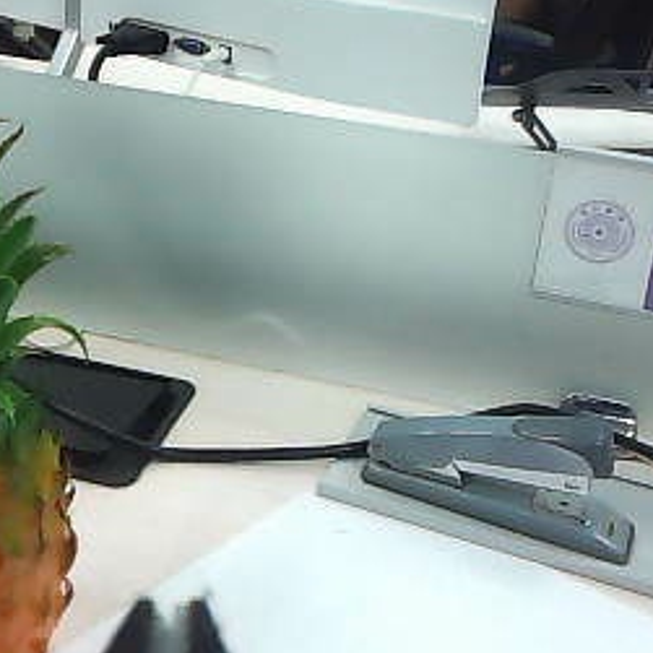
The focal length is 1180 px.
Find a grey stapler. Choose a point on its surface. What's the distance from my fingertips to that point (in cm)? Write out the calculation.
Where the fingertips would meet: pixel (167, 615), depth ≈ 9.6 cm
Grey stapler: pixel (513, 472), depth ≈ 57.7 cm
Ahead = object depth − fingertip depth = 57.7 − 9.6 = 48.1 cm
Right of the fingertips ≈ 12.4 cm
Down from the fingertips ≈ 11.8 cm
Straight-line distance = √(ahead² + right² + down²) = √(48.1² + 12.4² + 11.8²) = 51.1 cm
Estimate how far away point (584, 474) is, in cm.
56.2
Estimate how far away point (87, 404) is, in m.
0.654
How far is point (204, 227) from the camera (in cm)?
70.9
